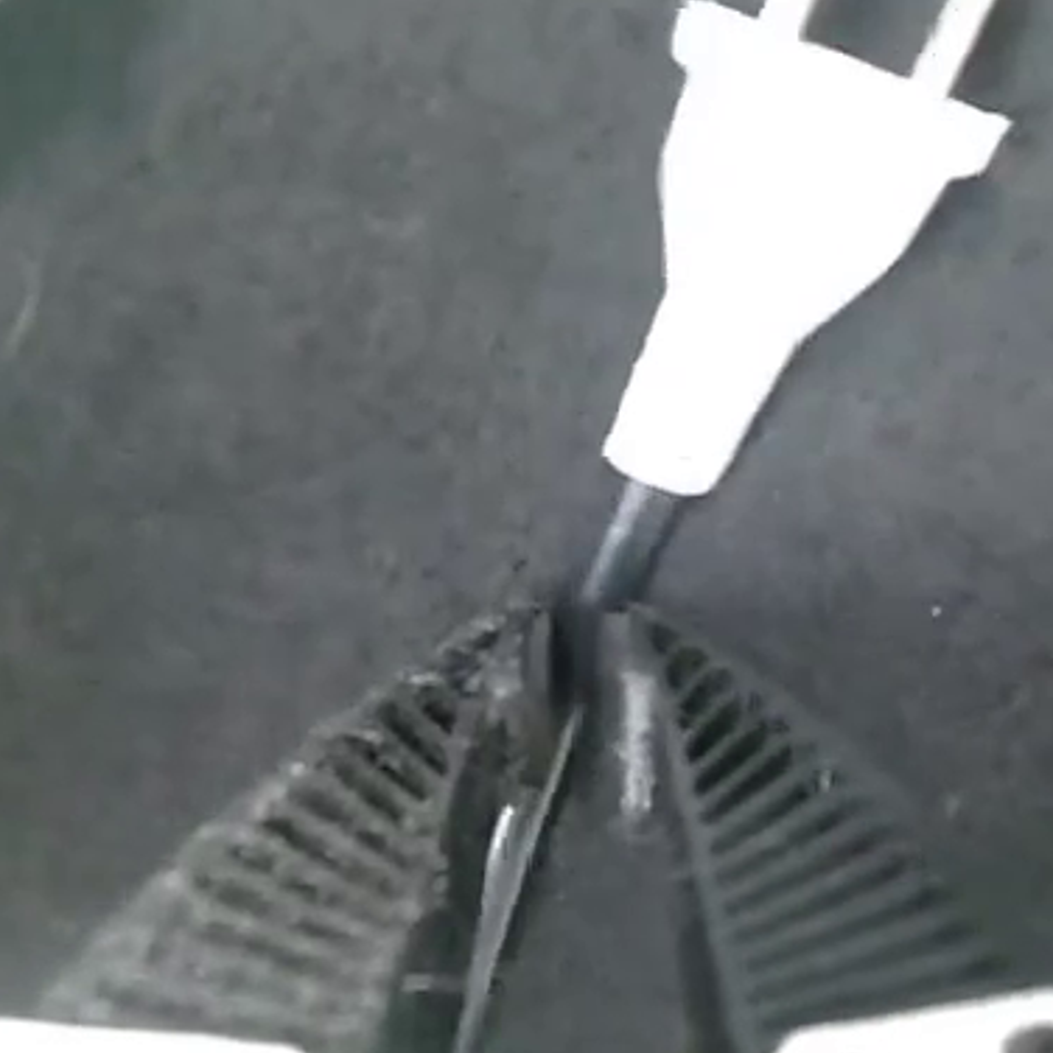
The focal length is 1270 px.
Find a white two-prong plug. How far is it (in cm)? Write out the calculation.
Pixel: (810, 158)
Edges: (675, 58), (901, 250)
Size in the image = √((901 - 675)² + (250 - 58)²) = 297 px
True size ≈ 2.4 cm
Distance from the camera = focal length × true size / size in the image = 1270 × 2.4 / 297 = 10.3 cm
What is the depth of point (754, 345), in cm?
10.7
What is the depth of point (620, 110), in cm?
10.6
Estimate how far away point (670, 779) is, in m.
0.104
